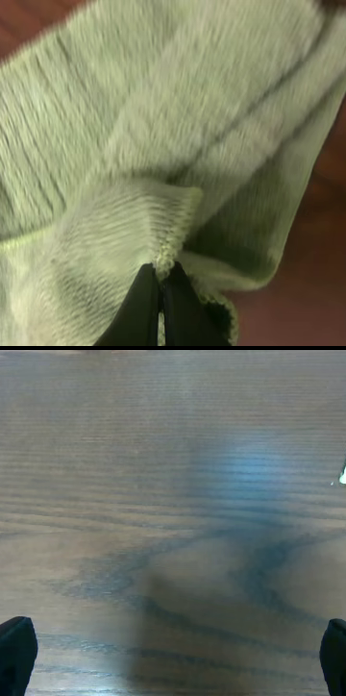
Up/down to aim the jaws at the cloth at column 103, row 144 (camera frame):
up
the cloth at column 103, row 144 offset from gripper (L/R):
2.7 centimetres to the left
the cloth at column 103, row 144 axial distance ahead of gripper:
7.7 centimetres
